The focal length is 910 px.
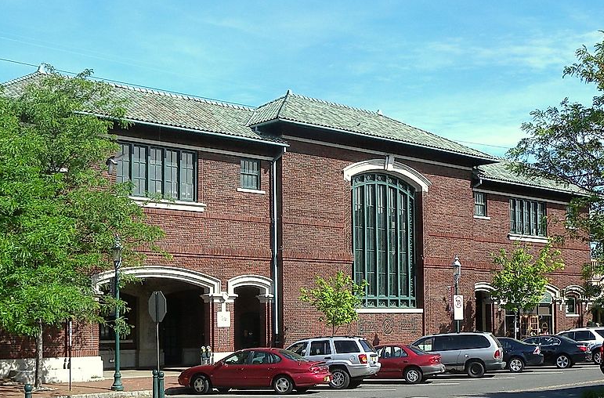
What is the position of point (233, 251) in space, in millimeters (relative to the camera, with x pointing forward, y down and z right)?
(33338, 1907, -2495)

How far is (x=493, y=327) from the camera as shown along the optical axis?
43279mm

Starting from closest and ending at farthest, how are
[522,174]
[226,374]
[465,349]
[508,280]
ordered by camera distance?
1. [522,174]
2. [226,374]
3. [465,349]
4. [508,280]

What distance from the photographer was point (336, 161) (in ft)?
119

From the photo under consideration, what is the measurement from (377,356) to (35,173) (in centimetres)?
1369

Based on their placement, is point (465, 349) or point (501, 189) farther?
point (501, 189)

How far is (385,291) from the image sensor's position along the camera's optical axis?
38262mm

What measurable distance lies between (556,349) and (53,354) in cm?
1906

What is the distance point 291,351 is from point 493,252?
19.6 metres

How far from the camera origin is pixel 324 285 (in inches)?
1338

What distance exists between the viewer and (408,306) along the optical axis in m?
39.1

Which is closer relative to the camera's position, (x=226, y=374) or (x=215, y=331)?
(x=226, y=374)

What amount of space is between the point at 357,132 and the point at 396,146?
2841mm

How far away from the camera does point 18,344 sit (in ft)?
91.4

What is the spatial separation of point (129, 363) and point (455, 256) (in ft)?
49.5

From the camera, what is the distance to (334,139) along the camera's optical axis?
36.3 metres

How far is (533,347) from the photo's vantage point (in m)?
34.6

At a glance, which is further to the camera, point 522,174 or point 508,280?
point 508,280

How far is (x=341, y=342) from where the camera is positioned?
27527 mm

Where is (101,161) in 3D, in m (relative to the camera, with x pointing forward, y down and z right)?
(27.84, -1.14, -6.13)

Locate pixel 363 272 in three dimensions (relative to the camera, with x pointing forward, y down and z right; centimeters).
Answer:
(3742, 301, 254)

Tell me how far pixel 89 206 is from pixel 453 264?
1991 centimetres

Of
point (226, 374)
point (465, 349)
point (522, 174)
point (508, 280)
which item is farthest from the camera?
point (508, 280)
